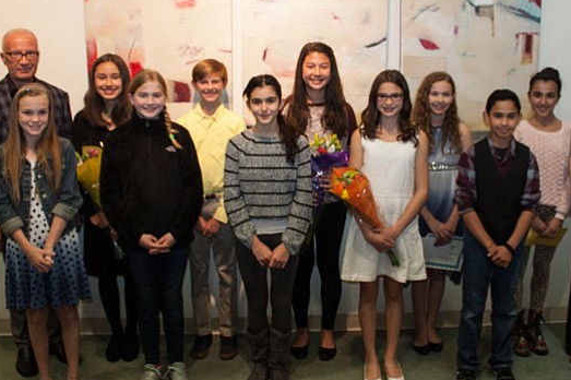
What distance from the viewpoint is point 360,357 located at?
10.8ft

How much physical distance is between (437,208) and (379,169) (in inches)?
18.1

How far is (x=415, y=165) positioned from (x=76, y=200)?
5.27 ft

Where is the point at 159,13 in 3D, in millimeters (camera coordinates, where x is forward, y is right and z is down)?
(3477, -729, -1026)

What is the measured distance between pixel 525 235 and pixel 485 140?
0.50m

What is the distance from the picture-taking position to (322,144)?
9.46ft

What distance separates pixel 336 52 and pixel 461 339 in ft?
5.76

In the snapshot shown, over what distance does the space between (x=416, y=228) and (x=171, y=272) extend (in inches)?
47.9

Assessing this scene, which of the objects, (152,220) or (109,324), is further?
(109,324)

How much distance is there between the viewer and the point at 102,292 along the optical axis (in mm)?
3305

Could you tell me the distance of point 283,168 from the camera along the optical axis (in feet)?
9.07

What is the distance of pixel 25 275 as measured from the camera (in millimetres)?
2737

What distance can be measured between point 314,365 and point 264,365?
343mm

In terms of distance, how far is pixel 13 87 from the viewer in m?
3.07

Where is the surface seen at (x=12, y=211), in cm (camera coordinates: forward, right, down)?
(271, -122, 9)

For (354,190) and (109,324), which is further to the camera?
(109,324)

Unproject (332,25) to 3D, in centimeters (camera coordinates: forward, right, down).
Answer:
(349, 28, -97)

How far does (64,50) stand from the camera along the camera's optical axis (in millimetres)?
3535

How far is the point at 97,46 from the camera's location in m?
3.50

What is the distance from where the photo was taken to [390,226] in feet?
9.44

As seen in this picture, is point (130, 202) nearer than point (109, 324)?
Yes
